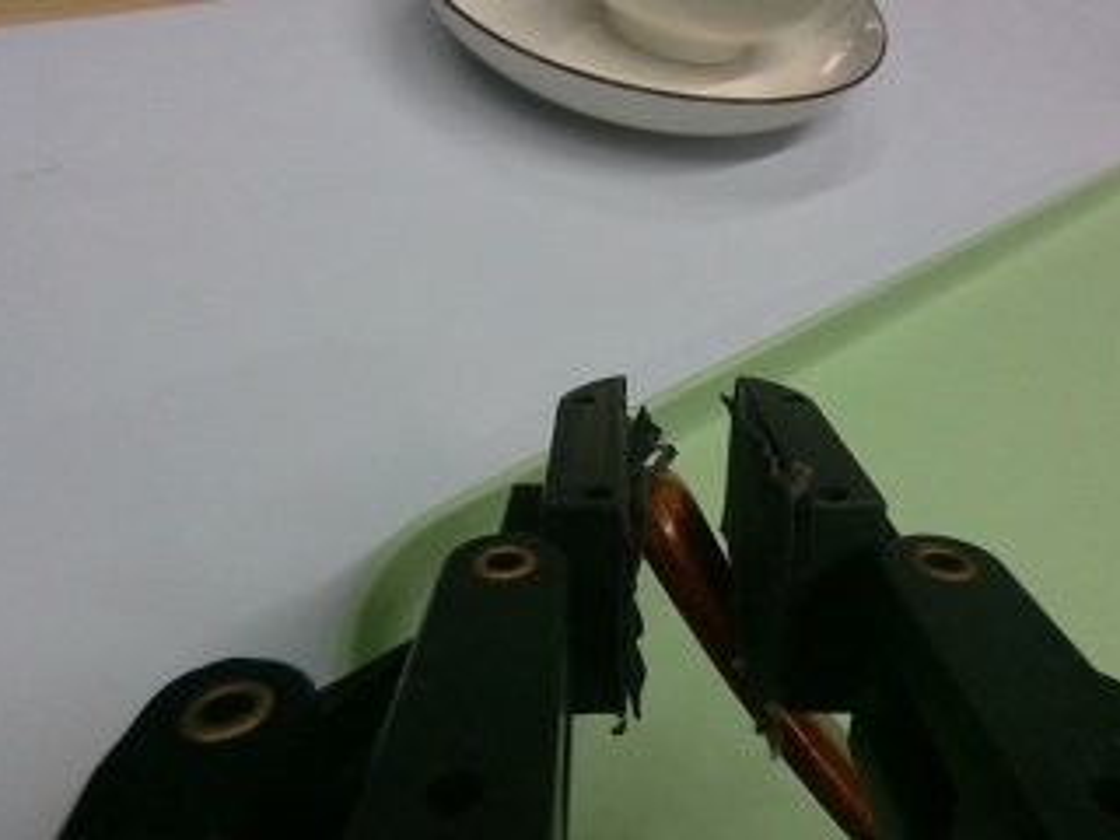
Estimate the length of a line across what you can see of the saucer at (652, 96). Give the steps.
True span ≈ 13.4 cm
Edges: (495, 68), (873, 68)
Span in pixels = 873 − 495 = 378 px
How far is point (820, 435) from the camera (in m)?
0.09
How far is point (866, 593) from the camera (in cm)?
7.5
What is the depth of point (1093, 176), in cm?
29.0
